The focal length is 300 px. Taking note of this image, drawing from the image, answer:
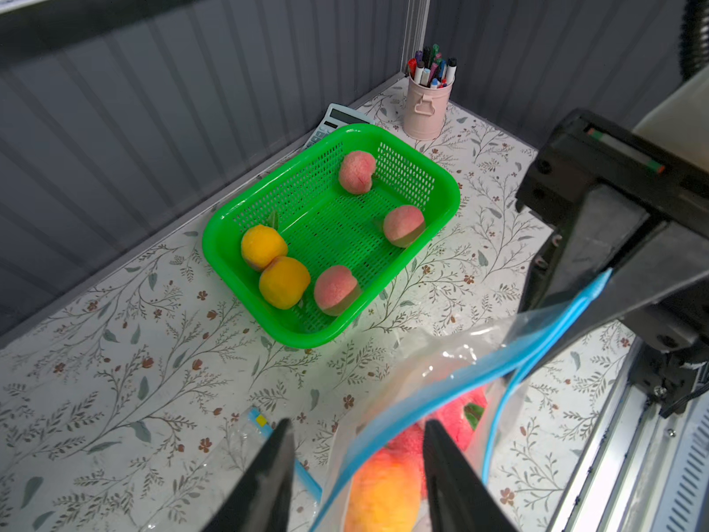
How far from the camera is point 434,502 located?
82 millimetres

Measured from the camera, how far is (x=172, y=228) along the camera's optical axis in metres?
0.571

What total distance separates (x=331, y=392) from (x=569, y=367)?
0.363 metres

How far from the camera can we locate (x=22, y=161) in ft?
1.266

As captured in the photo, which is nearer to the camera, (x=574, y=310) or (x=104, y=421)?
(x=574, y=310)

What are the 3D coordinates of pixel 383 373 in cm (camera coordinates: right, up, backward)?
(4.5, -15.1, -44.7)

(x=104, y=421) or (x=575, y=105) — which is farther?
(x=575, y=105)

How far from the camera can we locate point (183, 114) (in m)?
0.491

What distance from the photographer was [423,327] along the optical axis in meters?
0.480

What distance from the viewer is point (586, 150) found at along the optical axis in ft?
0.400

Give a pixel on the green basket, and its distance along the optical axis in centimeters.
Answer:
(212, 239), 44.0 centimeters

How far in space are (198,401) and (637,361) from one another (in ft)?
2.153

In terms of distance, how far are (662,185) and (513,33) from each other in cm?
70.1

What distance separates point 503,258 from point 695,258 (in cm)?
47.1

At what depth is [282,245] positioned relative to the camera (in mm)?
485

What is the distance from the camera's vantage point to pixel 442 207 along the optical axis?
0.499 metres

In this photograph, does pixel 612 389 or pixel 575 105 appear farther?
pixel 575 105

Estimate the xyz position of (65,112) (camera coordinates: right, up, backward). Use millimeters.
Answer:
(-369, 183, -389)
